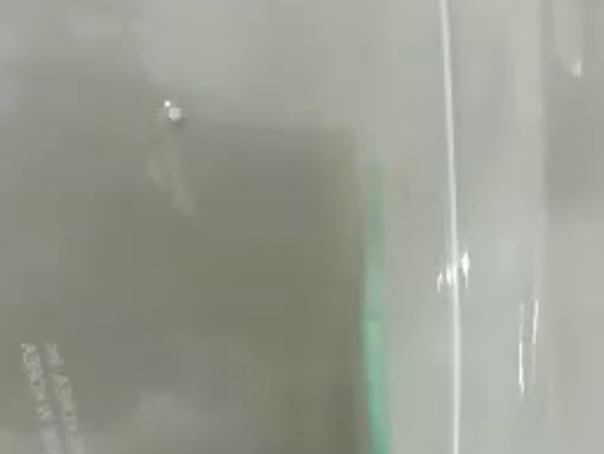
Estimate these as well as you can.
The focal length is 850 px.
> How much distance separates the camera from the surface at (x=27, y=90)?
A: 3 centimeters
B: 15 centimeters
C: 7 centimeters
B
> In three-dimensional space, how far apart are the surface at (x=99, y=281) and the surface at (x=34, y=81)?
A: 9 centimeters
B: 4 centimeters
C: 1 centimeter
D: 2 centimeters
B
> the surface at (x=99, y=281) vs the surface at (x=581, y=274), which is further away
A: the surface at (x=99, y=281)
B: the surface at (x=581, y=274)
B
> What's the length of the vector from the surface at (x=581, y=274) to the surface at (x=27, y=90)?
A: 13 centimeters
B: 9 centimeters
A
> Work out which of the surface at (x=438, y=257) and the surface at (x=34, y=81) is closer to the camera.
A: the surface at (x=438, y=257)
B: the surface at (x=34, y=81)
B
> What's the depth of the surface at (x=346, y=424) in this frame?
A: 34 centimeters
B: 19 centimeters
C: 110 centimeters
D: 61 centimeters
B
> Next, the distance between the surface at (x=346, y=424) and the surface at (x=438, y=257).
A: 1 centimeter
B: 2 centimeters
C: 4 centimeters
C
